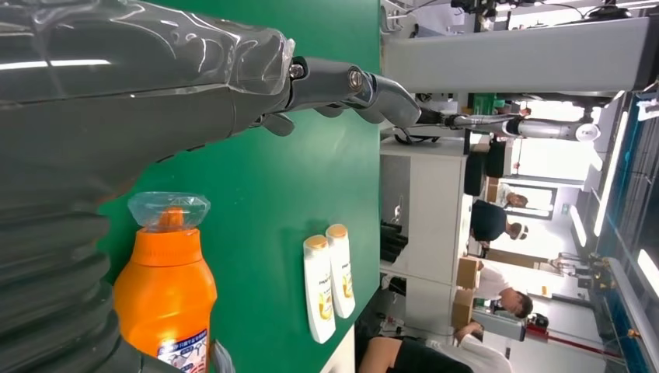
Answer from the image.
- What distance separates pixel (196, 155) from the camera? Roughly is fine. Tell me briefly.
- Estimated at 12 inches.
